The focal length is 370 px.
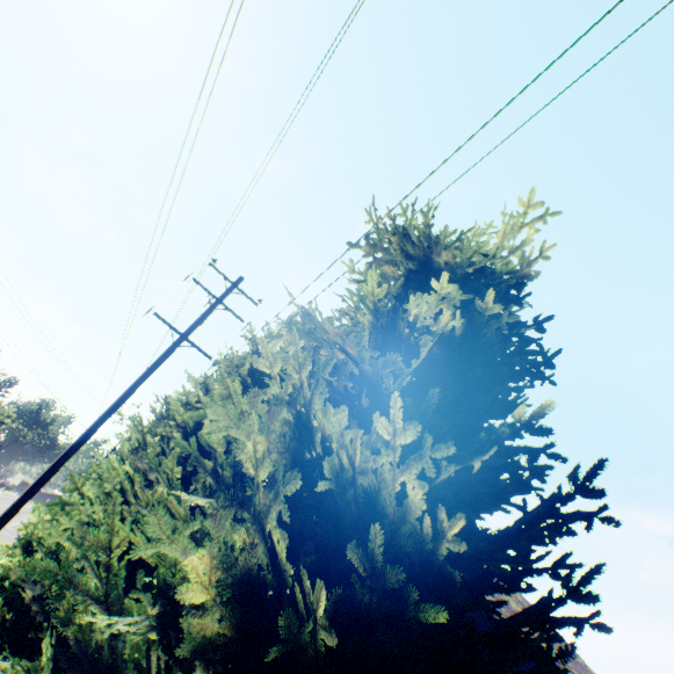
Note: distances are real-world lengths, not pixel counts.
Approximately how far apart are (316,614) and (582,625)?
1.93 m

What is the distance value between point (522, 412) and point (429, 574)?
115 centimetres

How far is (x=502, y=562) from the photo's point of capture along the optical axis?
2086 millimetres

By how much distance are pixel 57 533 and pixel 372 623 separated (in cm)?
625

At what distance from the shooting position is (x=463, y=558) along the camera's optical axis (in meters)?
2.21

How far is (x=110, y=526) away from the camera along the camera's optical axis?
7.26 ft

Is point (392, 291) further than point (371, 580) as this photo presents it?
Yes

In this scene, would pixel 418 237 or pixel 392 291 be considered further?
pixel 418 237

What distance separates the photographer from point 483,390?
3.11 metres

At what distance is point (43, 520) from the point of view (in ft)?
32.2

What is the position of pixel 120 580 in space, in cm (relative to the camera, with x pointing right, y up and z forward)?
(-131, -147, 218)

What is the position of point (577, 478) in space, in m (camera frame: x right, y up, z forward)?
(1.63, -0.96, 2.52)

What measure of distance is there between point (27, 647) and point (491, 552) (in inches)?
326

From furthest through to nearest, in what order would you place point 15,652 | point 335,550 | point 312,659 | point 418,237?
point 15,652 → point 418,237 → point 335,550 → point 312,659

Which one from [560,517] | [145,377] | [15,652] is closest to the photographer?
[560,517]

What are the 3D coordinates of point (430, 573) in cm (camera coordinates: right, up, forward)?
(43, -109, 170)

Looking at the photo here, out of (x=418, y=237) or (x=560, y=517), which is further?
(x=418, y=237)

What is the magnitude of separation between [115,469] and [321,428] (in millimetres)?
7282

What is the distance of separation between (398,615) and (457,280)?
9.86ft

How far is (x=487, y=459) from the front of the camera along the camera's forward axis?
10.1ft

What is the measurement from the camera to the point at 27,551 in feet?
29.6

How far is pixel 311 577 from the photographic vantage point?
1915 mm

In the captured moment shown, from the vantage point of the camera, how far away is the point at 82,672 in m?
1.77
